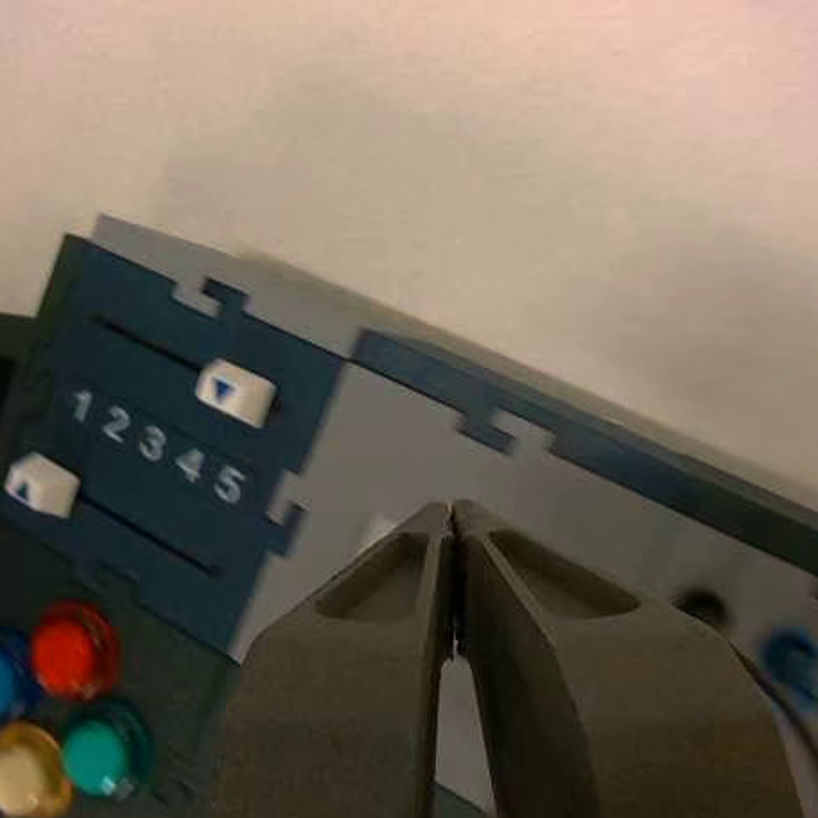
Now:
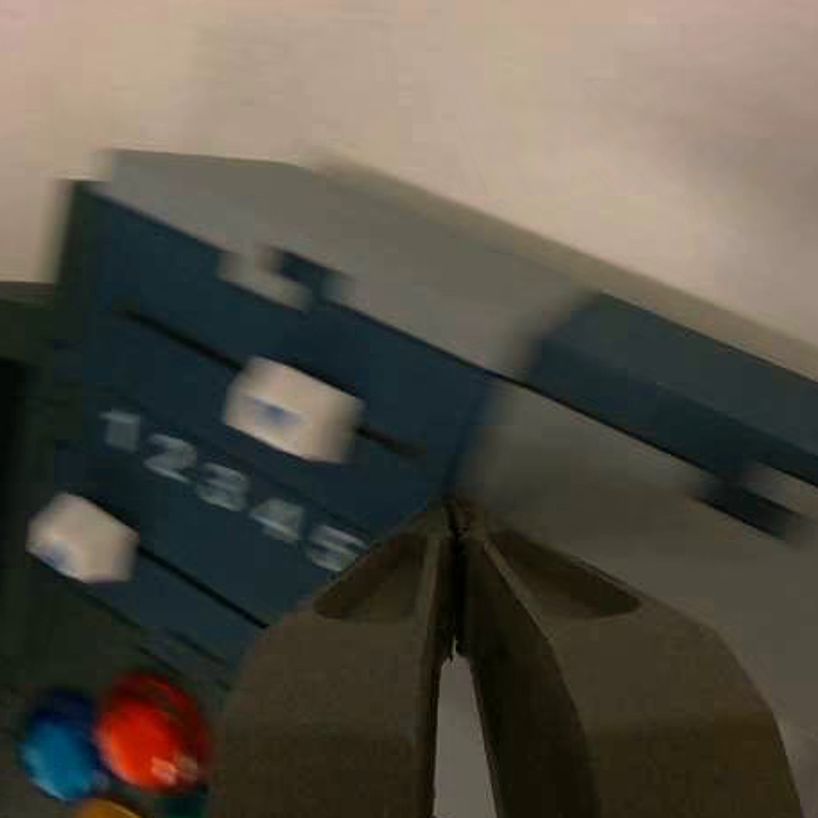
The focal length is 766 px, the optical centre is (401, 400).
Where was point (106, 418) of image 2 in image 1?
[71, 396]
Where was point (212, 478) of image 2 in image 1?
[146, 436]
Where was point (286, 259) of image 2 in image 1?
[209, 284]
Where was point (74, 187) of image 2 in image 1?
[63, 235]
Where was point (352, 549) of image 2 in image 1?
[240, 485]
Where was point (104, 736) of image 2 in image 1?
[32, 658]
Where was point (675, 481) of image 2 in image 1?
[447, 423]
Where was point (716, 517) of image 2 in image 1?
[471, 445]
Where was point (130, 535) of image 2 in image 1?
[74, 481]
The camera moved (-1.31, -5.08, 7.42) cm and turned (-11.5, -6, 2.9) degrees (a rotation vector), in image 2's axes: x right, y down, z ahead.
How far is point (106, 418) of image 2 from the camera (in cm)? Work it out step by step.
Same point in image 1: (71, 396)
Lens distortion: small
With the camera's turn undone = (71, 396) rotated by (11.5, 6, -2.9) degrees = (154, 258)
Shift in y = 258 - 418 = -160 px
Pixels from centre = 258 - 400 = -142 px
Depth = (focal length × move down - pixels from centre × move ahead) / shift = (766 × (-5.08) - (-142) × 7.42) / (-160) = (-3891.28 - (-1053.64)) / (-160) = -2837.64 / (-160) = 17.7 cm
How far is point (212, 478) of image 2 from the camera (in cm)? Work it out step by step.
Same point in image 1: (146, 436)
Lens distortion: small
With the camera's turn undone = (146, 436) rotated by (11.5, 6, -2.9) degrees = (229, 293)
Shift in y = 293 - 478 = -185 px
Pixels from centre = 293 - 400 = -107 px
Depth = (focal length × move down - pixels from centre × move ahead) / shift = (766 × (-5.08) - (-107) × 7.42) / (-185) = (-3891.28 - (-793.94)) / (-185) = -3097.34 / (-185) = 16.7 cm
